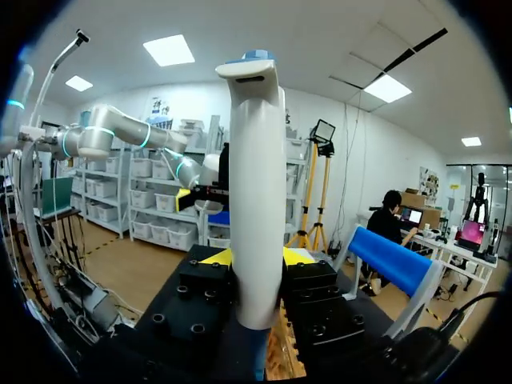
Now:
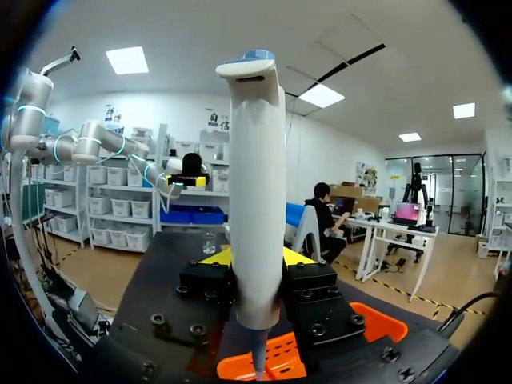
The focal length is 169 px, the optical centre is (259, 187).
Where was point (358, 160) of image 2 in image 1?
[422, 165]
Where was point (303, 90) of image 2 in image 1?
[368, 81]
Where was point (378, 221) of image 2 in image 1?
[445, 242]
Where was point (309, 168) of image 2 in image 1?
[374, 171]
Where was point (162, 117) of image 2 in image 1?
[215, 108]
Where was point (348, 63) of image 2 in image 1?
[414, 50]
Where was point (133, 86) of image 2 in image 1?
[180, 78]
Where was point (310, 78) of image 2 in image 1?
[375, 66]
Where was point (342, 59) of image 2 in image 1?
[407, 45]
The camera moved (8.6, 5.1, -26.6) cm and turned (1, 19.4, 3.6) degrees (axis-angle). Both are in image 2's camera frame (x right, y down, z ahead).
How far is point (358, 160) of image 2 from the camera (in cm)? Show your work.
In image 1: (422, 165)
Lens distortion: too large to triangulate
Depth by eye: about 407.5 cm
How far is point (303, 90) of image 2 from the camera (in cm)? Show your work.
In image 1: (368, 81)
Lens distortion: too large to triangulate
Depth by eye: about 230.9 cm
